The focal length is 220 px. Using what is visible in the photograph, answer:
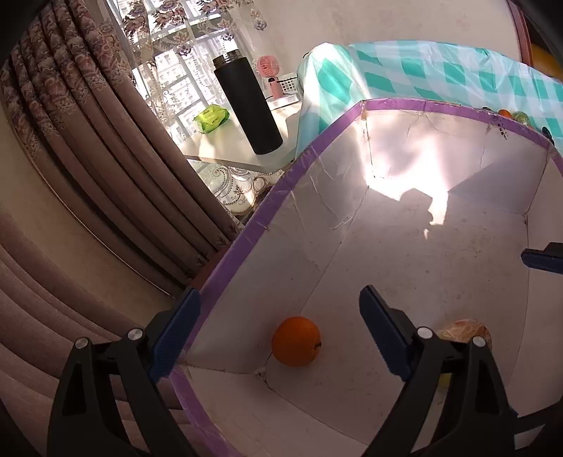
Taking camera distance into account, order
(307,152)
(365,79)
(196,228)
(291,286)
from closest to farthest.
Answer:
(307,152) → (291,286) → (365,79) → (196,228)

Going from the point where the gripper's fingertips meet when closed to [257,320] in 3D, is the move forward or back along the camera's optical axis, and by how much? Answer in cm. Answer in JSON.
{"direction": "forward", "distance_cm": 3.8}

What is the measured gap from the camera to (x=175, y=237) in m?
0.628

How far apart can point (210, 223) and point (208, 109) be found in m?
0.474

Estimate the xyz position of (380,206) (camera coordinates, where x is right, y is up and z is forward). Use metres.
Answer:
(0.126, 0.031, 0.252)

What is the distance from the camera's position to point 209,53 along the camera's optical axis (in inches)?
32.21

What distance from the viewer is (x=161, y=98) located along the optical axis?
30.60 inches

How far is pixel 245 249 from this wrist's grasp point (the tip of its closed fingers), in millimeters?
36

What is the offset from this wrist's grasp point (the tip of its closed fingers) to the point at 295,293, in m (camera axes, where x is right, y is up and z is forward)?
(0.014, -0.025, 0.070)

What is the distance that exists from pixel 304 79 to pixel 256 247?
0.217 metres

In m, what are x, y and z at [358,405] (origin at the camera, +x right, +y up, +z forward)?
(0.066, -0.149, 0.131)

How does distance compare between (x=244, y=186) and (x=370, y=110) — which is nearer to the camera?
(x=370, y=110)

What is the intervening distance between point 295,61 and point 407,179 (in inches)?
37.20

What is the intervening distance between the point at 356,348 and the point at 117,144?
643mm

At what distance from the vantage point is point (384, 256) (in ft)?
0.698

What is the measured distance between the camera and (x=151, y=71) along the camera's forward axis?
521 millimetres

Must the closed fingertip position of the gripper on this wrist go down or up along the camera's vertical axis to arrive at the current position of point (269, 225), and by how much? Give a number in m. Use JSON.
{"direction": "up", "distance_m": 0.039}

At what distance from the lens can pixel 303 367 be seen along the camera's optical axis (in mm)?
174

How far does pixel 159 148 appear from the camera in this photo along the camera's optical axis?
52.3cm

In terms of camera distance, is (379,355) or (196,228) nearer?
(379,355)

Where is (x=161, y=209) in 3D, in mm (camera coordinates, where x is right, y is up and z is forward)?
(-356, 64, 574)

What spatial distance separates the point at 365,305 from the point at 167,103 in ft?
3.837

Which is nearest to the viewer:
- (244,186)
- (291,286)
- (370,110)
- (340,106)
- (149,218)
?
(291,286)

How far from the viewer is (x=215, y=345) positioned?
137mm

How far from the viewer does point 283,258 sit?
0.178 meters

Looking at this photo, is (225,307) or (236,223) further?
(236,223)

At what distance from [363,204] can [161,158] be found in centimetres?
57.0
